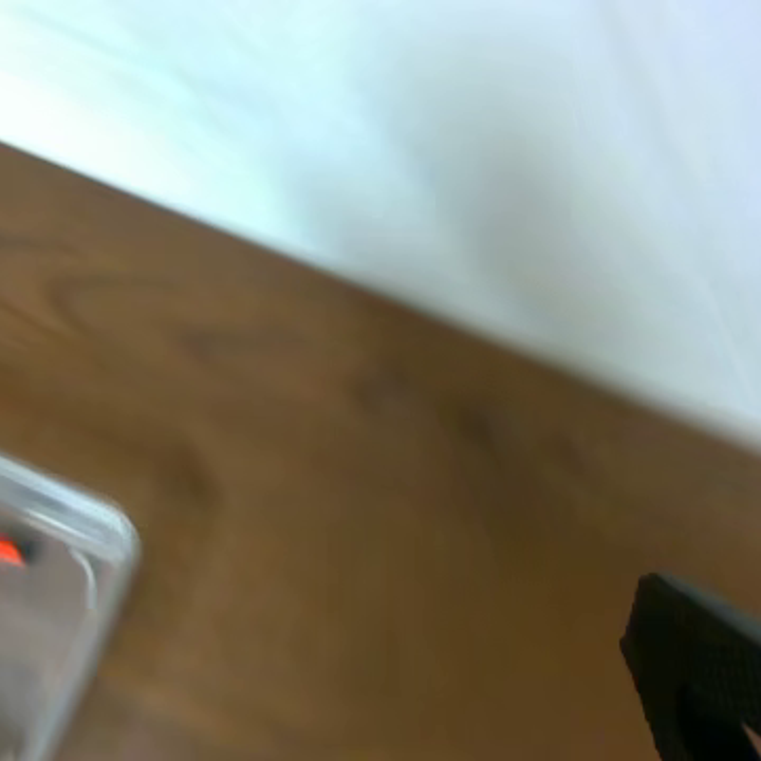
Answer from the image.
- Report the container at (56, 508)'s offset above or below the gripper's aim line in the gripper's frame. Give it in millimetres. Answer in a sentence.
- The up/down offset of the container at (56, 508) from the tool axis, in the gripper's frame, is 199 millimetres down.
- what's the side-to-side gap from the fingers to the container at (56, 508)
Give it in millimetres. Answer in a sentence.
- The left/right displacement of the container at (56, 508) relative to the tool tip is 161 millimetres to the left.
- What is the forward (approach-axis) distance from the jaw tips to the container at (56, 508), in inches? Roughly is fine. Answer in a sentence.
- The forward distance from the fingertips along the gripper's pointing direction to the container at (56, 508) is 12 inches.
